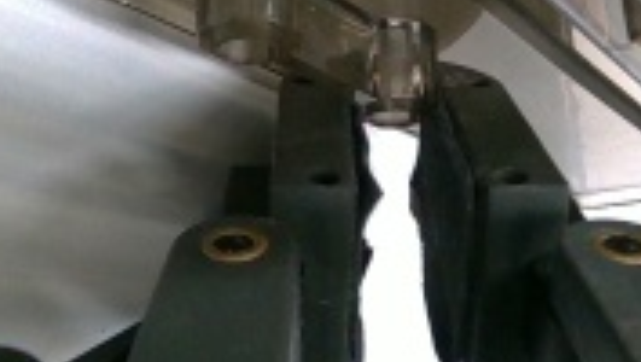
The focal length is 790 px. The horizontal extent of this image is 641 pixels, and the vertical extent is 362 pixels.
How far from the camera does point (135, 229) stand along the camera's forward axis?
8.3cm

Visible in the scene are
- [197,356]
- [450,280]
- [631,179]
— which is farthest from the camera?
[631,179]

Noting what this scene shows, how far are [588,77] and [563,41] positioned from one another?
12mm

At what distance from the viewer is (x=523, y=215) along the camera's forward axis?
0.250 feet

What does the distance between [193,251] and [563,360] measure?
3.6cm

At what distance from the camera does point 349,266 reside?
0.076 meters

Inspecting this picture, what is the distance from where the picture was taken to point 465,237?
0.079m

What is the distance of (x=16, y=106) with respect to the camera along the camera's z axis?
77mm

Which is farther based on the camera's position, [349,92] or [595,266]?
[349,92]

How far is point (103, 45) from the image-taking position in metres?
0.078

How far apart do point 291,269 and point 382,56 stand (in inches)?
1.30

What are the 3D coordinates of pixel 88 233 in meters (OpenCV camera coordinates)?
(-0.024, 0.005, 0.082)

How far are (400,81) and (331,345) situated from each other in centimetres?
3.1

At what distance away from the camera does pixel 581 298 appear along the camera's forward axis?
0.219ft

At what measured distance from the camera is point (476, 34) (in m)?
0.088

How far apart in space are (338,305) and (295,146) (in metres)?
0.016

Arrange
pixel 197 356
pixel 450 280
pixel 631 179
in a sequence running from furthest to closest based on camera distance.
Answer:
pixel 631 179 → pixel 450 280 → pixel 197 356

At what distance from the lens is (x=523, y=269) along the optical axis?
78 millimetres

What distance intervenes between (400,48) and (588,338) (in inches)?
1.52

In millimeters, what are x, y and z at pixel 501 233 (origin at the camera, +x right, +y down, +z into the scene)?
(18, 5, 77)

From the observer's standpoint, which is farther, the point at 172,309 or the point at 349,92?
the point at 349,92

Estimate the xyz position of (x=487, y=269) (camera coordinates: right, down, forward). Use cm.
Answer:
(1.6, 0.9, 7.8)
